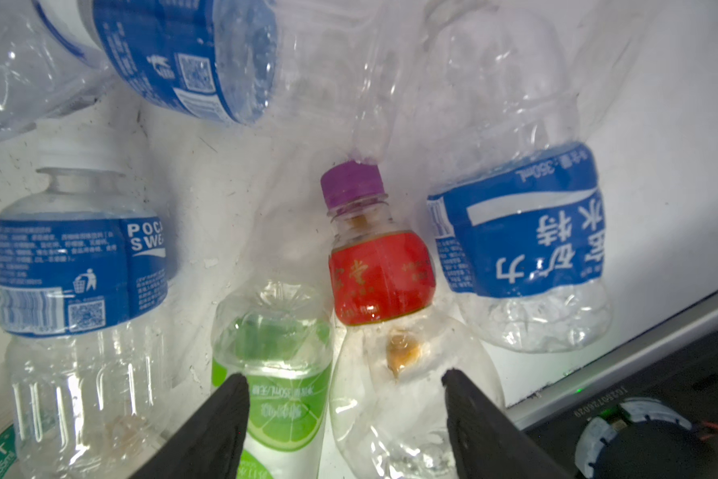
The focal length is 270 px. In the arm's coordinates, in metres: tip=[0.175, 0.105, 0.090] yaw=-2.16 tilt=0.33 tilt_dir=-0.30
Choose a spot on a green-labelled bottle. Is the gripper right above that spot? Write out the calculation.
Green-labelled bottle: pixel (284, 397)
Spot straight below the gripper: (347, 334)
Error right in the picture ≈ -0.028 m
Error up in the picture ≈ -0.023 m
Picture right, in the arm's axes = (cos(yaw), sin(yaw)) = (cos(-2.16), sin(-2.16)) = (-0.556, -0.831)
Picture up, in the arm's axes = (-sin(yaw), cos(yaw)) = (0.831, -0.556)
Move = error right * picture right + error up * picture up = -0.028 * (-0.556, -0.831) + (-0.023) * (0.831, -0.556) = (-0.004, 0.036) m
Goal = tip + move = (0.175, 0.105) + (-0.004, 0.036) = (0.171, 0.141) m
Distance to move = sqrt((-0.004)^2 + 0.036^2) = 0.036 m
Lined up (within 0.02 m)? 0.036 >= 0.02, so no
